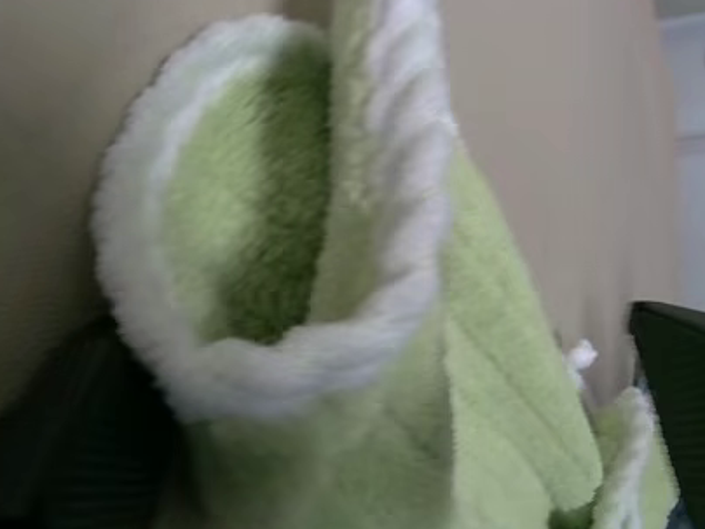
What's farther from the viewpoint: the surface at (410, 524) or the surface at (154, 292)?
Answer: The surface at (410, 524).
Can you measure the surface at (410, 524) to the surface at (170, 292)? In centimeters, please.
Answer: Around 5.0 centimetres.
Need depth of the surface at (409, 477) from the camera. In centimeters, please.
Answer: Around 9.1 centimetres.
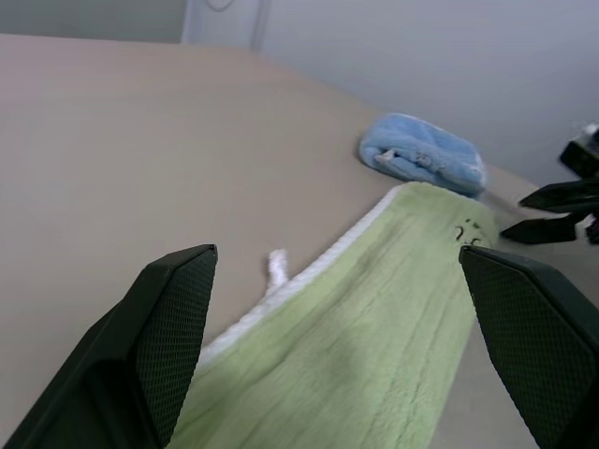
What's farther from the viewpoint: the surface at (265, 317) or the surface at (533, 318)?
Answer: The surface at (265, 317).
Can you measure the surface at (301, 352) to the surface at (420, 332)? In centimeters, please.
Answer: Around 7.4 centimetres.
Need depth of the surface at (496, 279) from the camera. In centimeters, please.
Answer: Around 8.5 centimetres.
